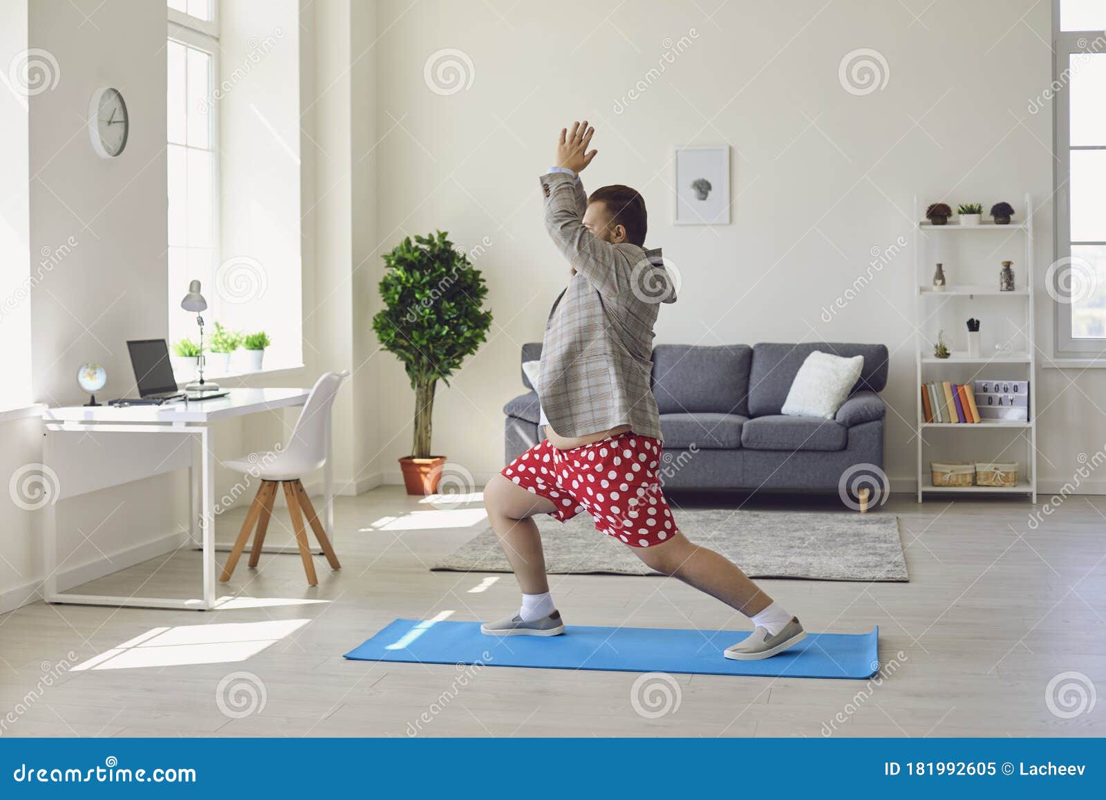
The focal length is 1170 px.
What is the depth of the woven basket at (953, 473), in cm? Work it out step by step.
Edge pixels: (930, 474), (975, 476)
Physical size ≈ 24.1 cm
Size in pixels = √((975 - 930)² + (476 - 474)²) = 45 px
Distance from the camera = focal length × physical size / size in pixels = 1170 × 24.1 / 45 = 626.6 cm
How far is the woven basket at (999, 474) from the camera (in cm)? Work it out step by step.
Edge pixels: (975, 474), (1018, 475)
Physical size ≈ 23.2 cm
Size in pixels = √((1018 - 975)² + (475 - 474)²) = 43 px
Distance from the camera = focal length × physical size / size in pixels = 1170 × 23.2 / 43 = 631.3 cm
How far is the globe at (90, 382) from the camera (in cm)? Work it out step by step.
Edge pixels: (91, 364), (91, 405)
Physical size ≈ 15.3 cm
Size in pixels = 405 - 364 = 41 px
Distance from the camera = focal length × physical size / size in pixels = 1170 × 15.3 / 41 = 436.6 cm
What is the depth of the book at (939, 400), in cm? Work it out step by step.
Edge pixels: (933, 383), (943, 422)
Physical size ≈ 22.0 cm
Size in pixels = √((943 - 933)² + (422 - 383)²) = 40 px
Distance from the camera = focal length × physical size / size in pixels = 1170 × 22.0 / 40 = 643.5 cm
